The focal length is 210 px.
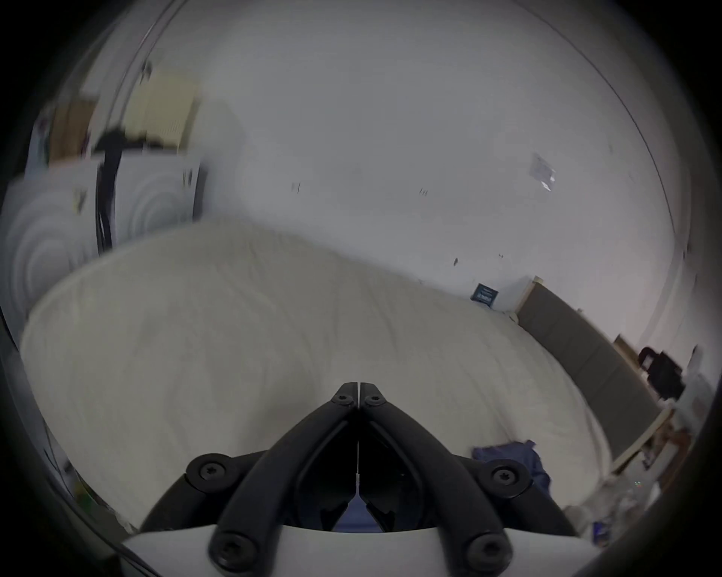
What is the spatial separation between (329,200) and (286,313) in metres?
0.743

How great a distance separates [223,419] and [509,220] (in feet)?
4.772

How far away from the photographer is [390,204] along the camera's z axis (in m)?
1.034

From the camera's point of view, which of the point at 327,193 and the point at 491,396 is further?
the point at 327,193

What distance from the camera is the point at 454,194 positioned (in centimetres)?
99.0

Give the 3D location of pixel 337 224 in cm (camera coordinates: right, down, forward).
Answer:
(-12.7, -34.2, 108.5)

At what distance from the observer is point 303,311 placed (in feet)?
1.770

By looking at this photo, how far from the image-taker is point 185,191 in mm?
813

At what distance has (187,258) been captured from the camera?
0.523 m

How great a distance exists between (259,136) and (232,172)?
25.8 centimetres

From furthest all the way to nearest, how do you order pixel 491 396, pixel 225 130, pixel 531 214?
pixel 531 214 > pixel 225 130 > pixel 491 396

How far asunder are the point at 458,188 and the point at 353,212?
1.893 ft

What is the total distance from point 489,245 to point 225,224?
4.652 ft

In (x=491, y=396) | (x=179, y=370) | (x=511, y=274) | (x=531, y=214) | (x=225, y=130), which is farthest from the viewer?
(x=511, y=274)

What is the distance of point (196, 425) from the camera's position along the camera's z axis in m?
0.205

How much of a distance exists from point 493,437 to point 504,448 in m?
0.042

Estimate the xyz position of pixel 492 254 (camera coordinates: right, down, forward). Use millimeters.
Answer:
(780, -210, 1114)

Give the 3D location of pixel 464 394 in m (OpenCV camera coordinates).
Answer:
(0.263, 0.268, 0.462)

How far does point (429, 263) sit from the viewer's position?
1.155 m

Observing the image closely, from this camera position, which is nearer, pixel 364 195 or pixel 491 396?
pixel 491 396

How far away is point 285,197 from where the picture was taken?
3.379 ft

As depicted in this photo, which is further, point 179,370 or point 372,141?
point 372,141

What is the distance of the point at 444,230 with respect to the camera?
1.076 m
